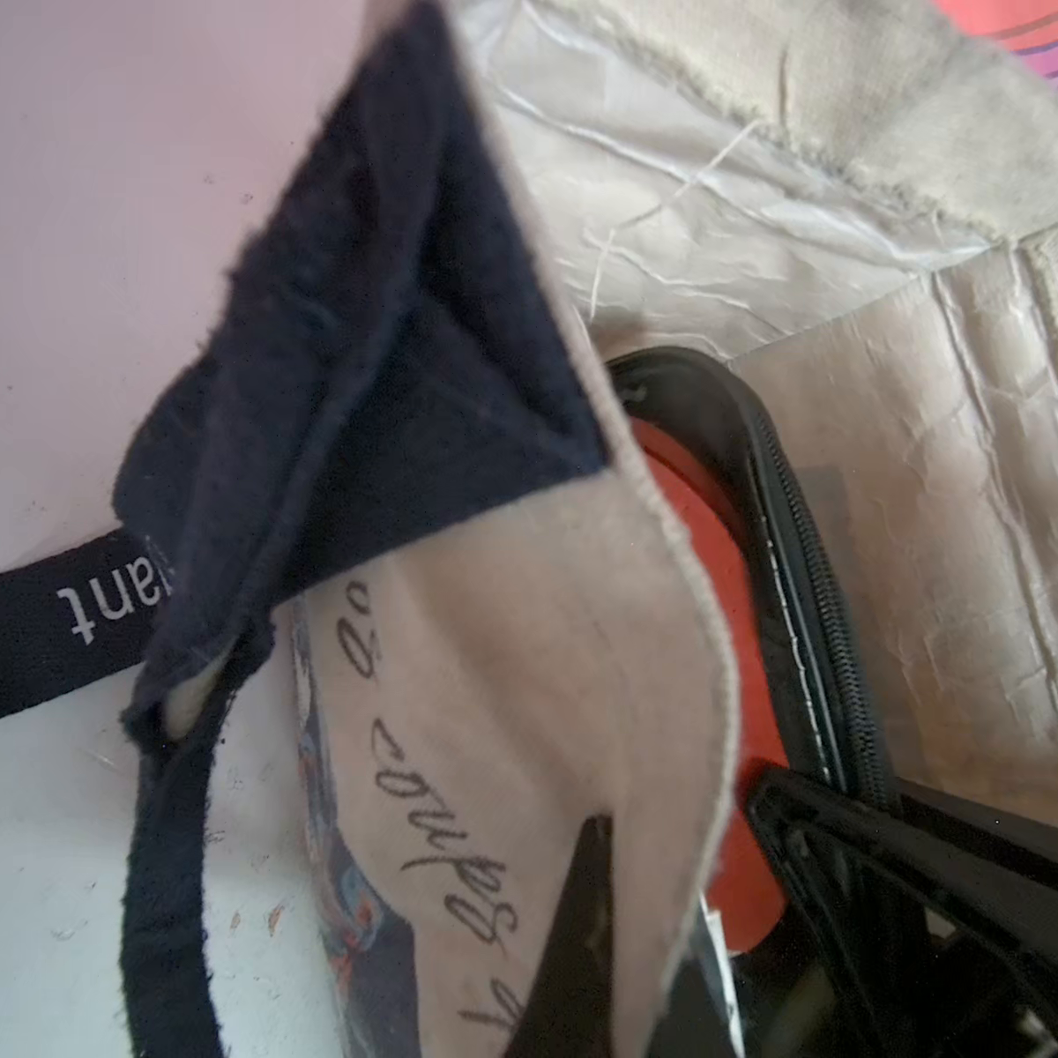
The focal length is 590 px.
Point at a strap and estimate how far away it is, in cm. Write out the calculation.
Location: (26, 633)
Edge pixels: (27, 565), (64, 693)
Apparent span = sqrt((64 - 27)^2 + (693 - 565)^2) = 133 px
True span ≈ 3.7 cm
Distance from the camera = focal length * true span / apparent span = 590 * 3.7 / 133 = 16.4 cm
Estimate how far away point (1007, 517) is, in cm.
18.8
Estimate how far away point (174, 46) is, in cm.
24.1
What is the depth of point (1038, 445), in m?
0.172
